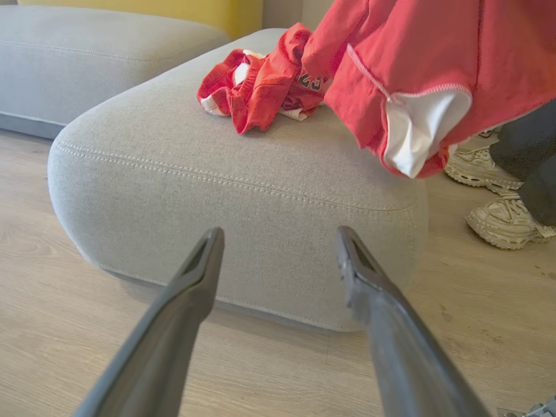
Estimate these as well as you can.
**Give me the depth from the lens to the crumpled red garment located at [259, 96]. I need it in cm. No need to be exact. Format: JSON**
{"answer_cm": 36}

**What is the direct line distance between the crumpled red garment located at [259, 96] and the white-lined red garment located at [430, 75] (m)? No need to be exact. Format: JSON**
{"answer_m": 0.20}

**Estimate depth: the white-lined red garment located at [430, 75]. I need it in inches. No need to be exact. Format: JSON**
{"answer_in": 9}

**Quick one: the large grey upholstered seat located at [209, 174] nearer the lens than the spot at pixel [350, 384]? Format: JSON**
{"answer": true}

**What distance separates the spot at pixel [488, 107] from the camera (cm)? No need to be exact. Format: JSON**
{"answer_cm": 24}

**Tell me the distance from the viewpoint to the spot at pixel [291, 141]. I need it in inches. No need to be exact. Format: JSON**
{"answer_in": 15}

